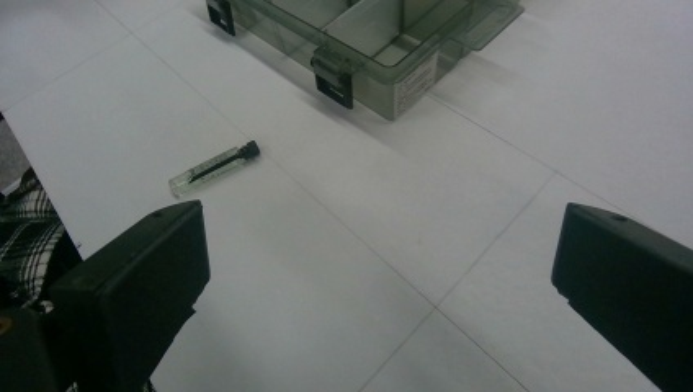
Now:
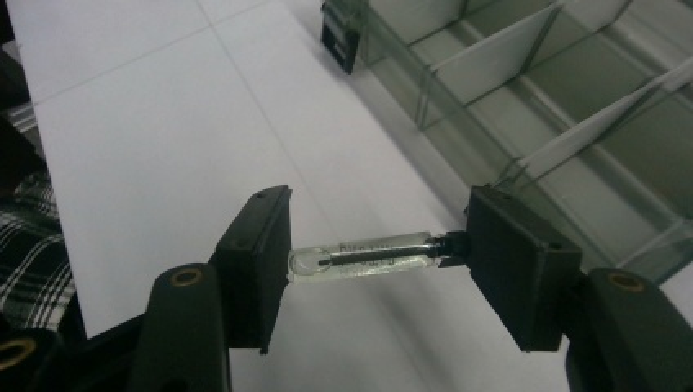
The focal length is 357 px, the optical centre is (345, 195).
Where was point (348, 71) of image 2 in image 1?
[232, 33]
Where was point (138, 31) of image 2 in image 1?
[76, 49]
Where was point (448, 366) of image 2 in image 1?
[322, 178]
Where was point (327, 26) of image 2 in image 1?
[209, 5]
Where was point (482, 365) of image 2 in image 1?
[344, 171]
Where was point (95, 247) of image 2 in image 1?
[66, 182]
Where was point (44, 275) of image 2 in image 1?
[31, 238]
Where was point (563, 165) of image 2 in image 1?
[383, 51]
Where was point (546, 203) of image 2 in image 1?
[339, 45]
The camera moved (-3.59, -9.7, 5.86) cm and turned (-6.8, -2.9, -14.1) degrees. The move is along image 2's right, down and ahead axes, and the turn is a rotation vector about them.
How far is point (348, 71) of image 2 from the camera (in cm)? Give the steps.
Match in image 1: (232, 33)
Lens distortion: small
Corrected for the turn = (232, 33) rotated by (6.8, 2.9, 14.1) degrees = (295, -41)
Disparity in y = -41 − 71 = -112 px
Pixels from centre = -41 − 195 = -236 px
Depth = (focal length × move down − pixels from centre × move ahead) ÷ disparity = (357 × (-9.7) − (-236) × 5.86) ÷ (-112) = (-3462.9 − (-1382.96)) ÷ (-112) = -2079.94 ÷ (-112) = 18.6 cm
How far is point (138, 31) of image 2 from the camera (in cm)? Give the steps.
Match in image 1: (76, 49)
Lens distortion: small
Corrected for the turn = (76, 49) rotated by (6.8, 2.9, 14.1) degrees = (136, -59)
Disparity in y = -59 − 31 = -90 px
Pixels from centre = -59 − 195 = -254 px
Depth = (focal length × move down − pixels from centre × move ahead) ÷ disparity = (357 × (-9.7) − (-254) × 5.86) ÷ (-90) = (-3462.9 − (-1488.44)) ÷ (-90) = -1974.46 ÷ (-90) = 21.9 cm
